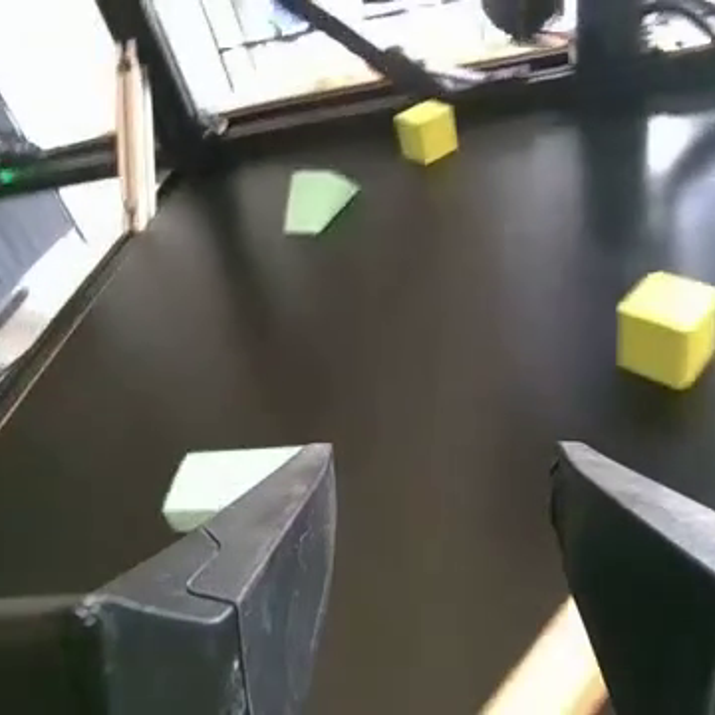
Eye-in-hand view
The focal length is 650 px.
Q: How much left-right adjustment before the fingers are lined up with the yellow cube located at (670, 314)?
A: 96 millimeters right
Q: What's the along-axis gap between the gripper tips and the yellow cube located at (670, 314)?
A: 139 millimeters
